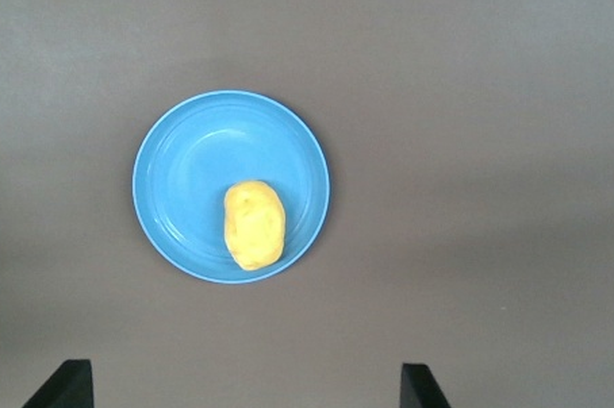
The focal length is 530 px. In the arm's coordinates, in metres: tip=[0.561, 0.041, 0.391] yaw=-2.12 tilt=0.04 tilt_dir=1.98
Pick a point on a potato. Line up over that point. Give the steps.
Potato: at (253, 207)
Spot straight below the gripper: (279, 186)
Gap right in the picture ≈ -0.025 m
Gap up in the picture ≈ -0.014 m
Picture right, in the arm's axes = (cos(yaw), sin(yaw)) = (cos(-2.12), sin(-2.12)) = (-0.522, -0.853)
Picture up, in the arm's axes = (-sin(yaw), cos(yaw)) = (0.853, -0.522)
Move = gap right × picture right + gap up × picture up = -0.025 × (-0.522, -0.853) + (-0.014) × (0.853, -0.522) = (0.001, 0.029) m
New position = tip + move = (0.561, 0.041) + (0.001, 0.029) = (0.562, 0.070) m
Distance to move = √(0.001² + 0.029²) = 0.029 m
Lined up to begin with (within 0.02 m)? 0.029 ≥ 0.02, so no
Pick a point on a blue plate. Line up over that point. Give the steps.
Blue plate: at (221, 139)
Spot straight below the gripper: (279, 186)
Gap right in the picture ≈ -0.059 m
Gap up in the picture ≈ 0.049 m
Picture right, in the arm's axes = (cos(yaw), sin(yaw)) = (cos(-2.12), sin(-2.12)) = (-0.522, -0.853)
Picture up, in the arm's axes = (-sin(yaw), cos(yaw)) = (0.853, -0.522)
Move = gap right × picture right + gap up × picture up = -0.059 × (-0.522, -0.853) + 0.049 × (0.853, -0.522) = (0.073, 0.025) m
New position = tip + move = (0.561, 0.041) + (0.073, 0.025) = (0.634, 0.066) m
Distance to move = √(0.073² + 0.025²) = 0.077 m
Lined up to begin with (within 0.02 m)? 0.077 ≥ 0.02, so no
